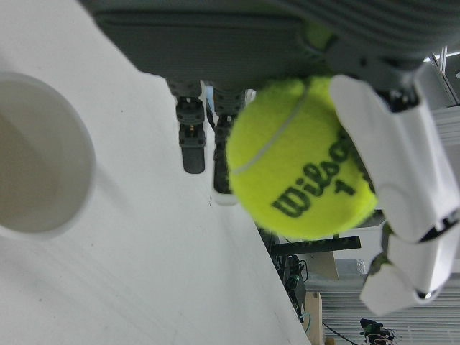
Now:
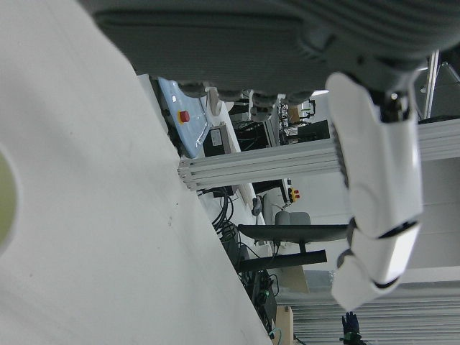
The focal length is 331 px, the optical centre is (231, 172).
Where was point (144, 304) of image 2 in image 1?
[188, 281]
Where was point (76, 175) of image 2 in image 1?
[129, 150]
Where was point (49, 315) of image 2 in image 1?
[108, 285]
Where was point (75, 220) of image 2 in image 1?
[129, 194]
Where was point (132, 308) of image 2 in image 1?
[178, 284]
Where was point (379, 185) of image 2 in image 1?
moved
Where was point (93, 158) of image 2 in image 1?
[143, 133]
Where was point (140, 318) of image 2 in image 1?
[185, 294]
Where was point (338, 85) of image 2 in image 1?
on the gripper
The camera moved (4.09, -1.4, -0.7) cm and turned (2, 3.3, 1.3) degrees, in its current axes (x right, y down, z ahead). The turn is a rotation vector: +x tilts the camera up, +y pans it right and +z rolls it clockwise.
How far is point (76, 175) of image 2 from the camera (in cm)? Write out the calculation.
Same point in image 1: (129, 150)
Lens distortion: small
Without the rotation = (129, 150) rotated by (-2, -3.3, -1.3) degrees = (108, 164)
Parallax in x = 108 − 76 = 32 px
Pixels from centre = 108 − 231 = -123 px
Depth = (focal length × move right − pixels from centre × move ahead) ÷ parallax = (331 × 4.09 − (-123) × (-0.7)) ÷ 32 = (1353.79 − 86.1) ÷ 32 = 1267.69 ÷ 32 = 39.6 cm
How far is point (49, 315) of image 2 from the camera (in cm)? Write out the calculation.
Same point in image 1: (108, 285)
Lens distortion: small
Without the rotation = (108, 285) rotated by (-2, -3.3, -1.3) degrees = (87, 304)
Parallax in x = 87 − 49 = 38 px
Pixels from centre = 87 − 231 = -144 px
Depth = (focal length × move right − pixels from centre × move ahead) ÷ parallax = (331 × 4.09 − (-144) × (-0.7)) ÷ 38 = (1353.79 − 100.8) ÷ 38 = 1252.99 ÷ 38 = 33.0 cm
